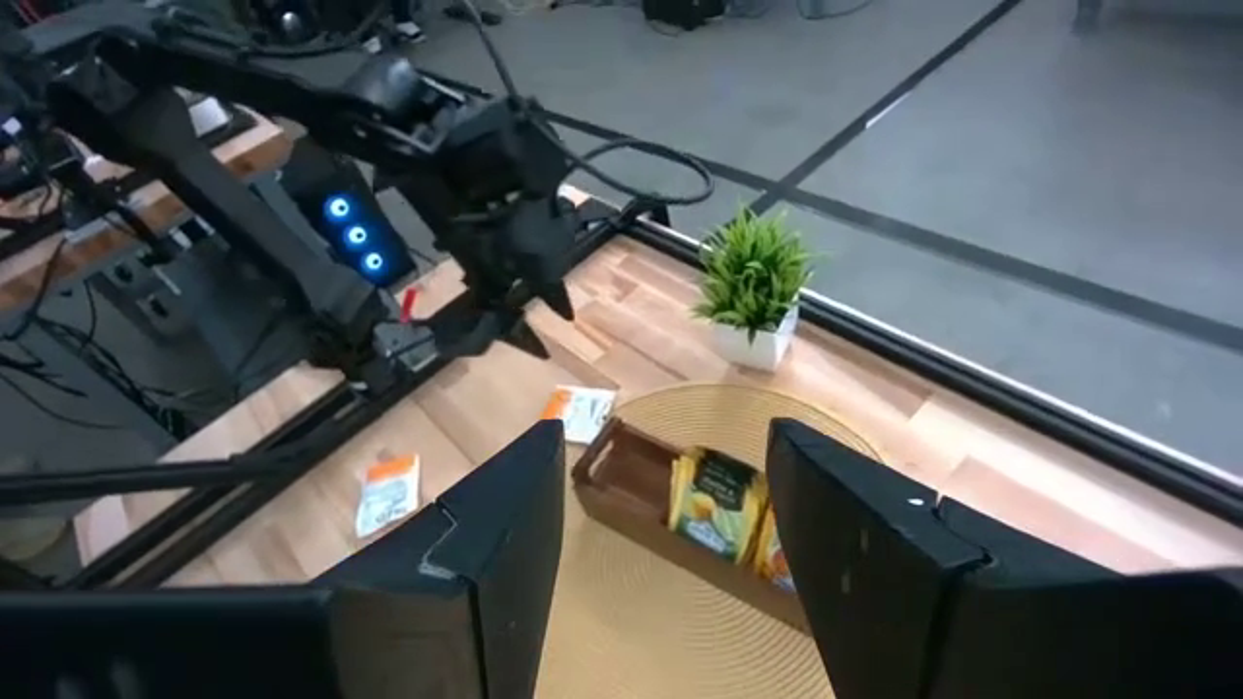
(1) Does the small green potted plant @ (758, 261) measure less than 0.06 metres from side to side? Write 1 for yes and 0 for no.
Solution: 0
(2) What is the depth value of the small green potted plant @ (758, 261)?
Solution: The camera is 56.2 centimetres from the small green potted plant @ (758, 261).
